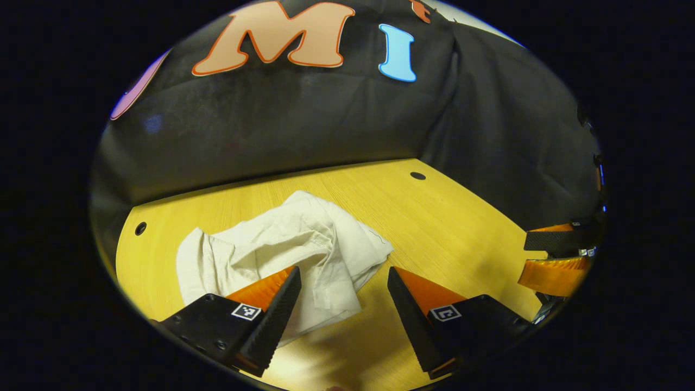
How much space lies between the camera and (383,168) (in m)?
0.545

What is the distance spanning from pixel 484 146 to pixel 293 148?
75.5 cm

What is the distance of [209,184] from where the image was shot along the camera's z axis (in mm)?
335

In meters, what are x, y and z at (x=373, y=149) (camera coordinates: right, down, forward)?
(0.082, -0.176, 0.511)

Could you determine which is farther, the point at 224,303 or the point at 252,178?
the point at 252,178

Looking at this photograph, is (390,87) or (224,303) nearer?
(224,303)

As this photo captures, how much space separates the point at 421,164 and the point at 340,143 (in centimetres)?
35.3

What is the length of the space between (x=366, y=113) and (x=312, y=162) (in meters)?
0.211

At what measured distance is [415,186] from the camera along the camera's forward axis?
47.1cm

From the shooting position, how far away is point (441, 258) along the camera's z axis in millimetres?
270

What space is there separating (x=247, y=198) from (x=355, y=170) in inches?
12.12

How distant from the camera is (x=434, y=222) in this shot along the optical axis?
35.2 centimetres

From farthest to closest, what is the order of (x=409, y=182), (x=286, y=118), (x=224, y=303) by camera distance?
(x=409, y=182) > (x=286, y=118) > (x=224, y=303)

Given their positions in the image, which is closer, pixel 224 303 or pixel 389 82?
pixel 224 303

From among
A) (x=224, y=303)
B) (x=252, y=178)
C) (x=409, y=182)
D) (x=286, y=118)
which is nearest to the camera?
(x=224, y=303)

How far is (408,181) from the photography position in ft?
1.619

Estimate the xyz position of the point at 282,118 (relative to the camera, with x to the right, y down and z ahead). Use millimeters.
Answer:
(-140, -198, 321)

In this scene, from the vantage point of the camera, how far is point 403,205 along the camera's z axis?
39.2 centimetres

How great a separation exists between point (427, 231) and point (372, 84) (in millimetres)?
430

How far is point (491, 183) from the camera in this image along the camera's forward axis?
1.882ft

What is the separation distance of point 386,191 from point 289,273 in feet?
1.156

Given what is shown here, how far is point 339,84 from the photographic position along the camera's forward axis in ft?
1.066

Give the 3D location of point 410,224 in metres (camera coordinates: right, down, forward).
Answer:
(0.132, 0.060, 0.341)
